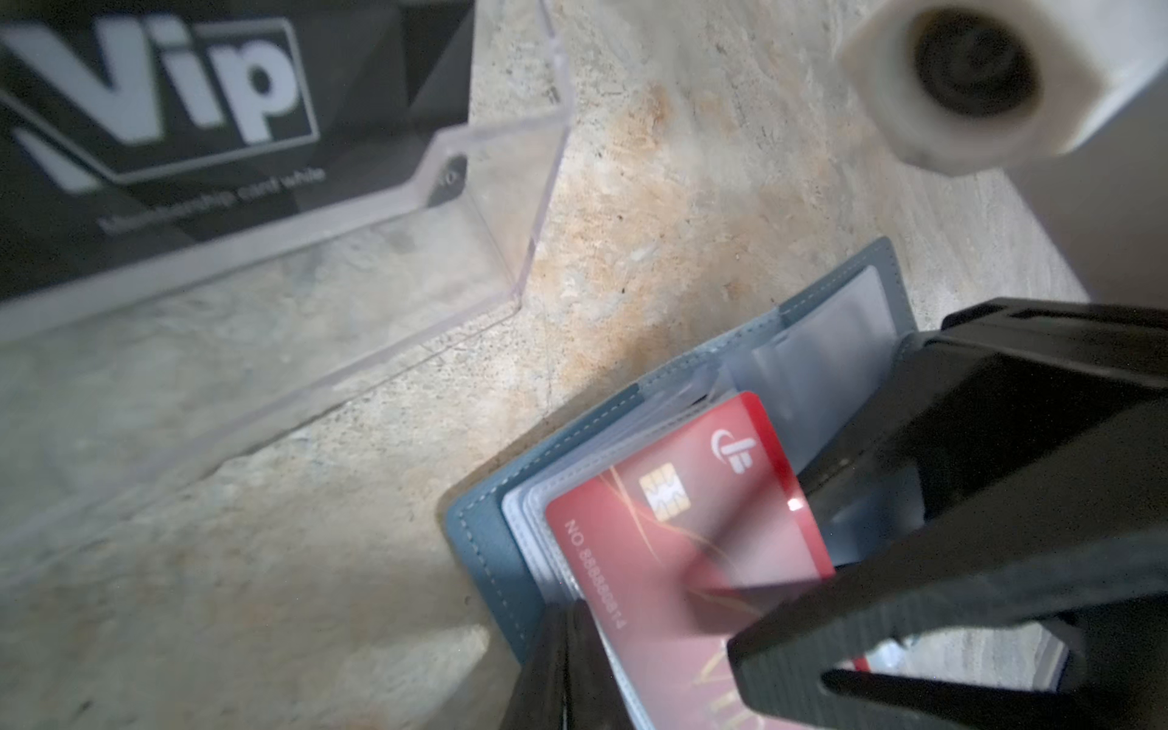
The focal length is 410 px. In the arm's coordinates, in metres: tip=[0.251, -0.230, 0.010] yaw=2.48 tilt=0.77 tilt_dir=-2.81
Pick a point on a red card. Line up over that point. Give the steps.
Red card: at (683, 537)
Going straight down, the gripper lands at: (545, 615)
Gap right in the image ≈ 0.021 m
Gap up in the image ≈ 0.019 m
Image right, in the arm's axes = (cos(yaw), sin(yaw)) = (cos(2.48), sin(2.48)) = (-0.789, 0.614)
Image up, in the arm's axes = (-sin(yaw), cos(yaw)) = (-0.614, -0.789)
Move = gap right × image right + gap up × image up = 0.021 × (-0.789, 0.614) + 0.019 × (-0.614, -0.789) = (-0.028, -0.002) m
Target = tip + move = (0.251, -0.230) + (-0.028, -0.002) = (0.223, -0.232) m
Length of the move = √((-0.028)² + (-0.002)²) = 0.028 m
Lined up already (within 0.02 m)? 0.028 ≥ 0.02, so no
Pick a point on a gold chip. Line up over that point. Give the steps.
Gold chip: at (663, 499)
Going straight down, the gripper lands at: (545, 615)
Gap right in the image ≈ 0.016 m
Gap up in the image ≈ 0.026 m
Image right, in the arm's axes = (cos(yaw), sin(yaw)) = (cos(2.48), sin(2.48)) = (-0.789, 0.614)
Image up, in the arm's axes = (-sin(yaw), cos(yaw)) = (-0.614, -0.789)
Move = gap right × image right + gap up × image up = 0.016 × (-0.789, 0.614) + 0.026 × (-0.614, -0.789) = (-0.029, -0.011) m
Target = tip + move = (0.251, -0.230) + (-0.029, -0.011) = (0.222, -0.241) m
Length of the move = √((-0.029)² + (-0.011)²) = 0.031 m
Lined up already (within 0.02 m)? 0.031 ≥ 0.02, so no
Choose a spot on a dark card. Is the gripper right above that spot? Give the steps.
Dark card: at (189, 114)
Going straight down, the gripper lands at: (545, 615)
Gap right in the image ≈ -0.068 m
Gap up in the image ≈ 0.075 m
Image right, in the arm's axes = (cos(yaw), sin(yaw)) = (cos(2.48), sin(2.48)) = (-0.789, 0.614)
Image up, in the arm's axes = (-sin(yaw), cos(yaw)) = (-0.614, -0.789)
Move = gap right × image right + gap up × image up = -0.068 × (-0.789, 0.614) + 0.075 × (-0.614, -0.789) = (0.008, -0.101) m
Target = tip + move = (0.251, -0.230) + (0.008, -0.101) = (0.259, -0.331) m
Length of the move = √(0.008² + (-0.101)²) = 0.101 m
Lined up (within 0.02 m)? 0.101 ≥ 0.02, so no
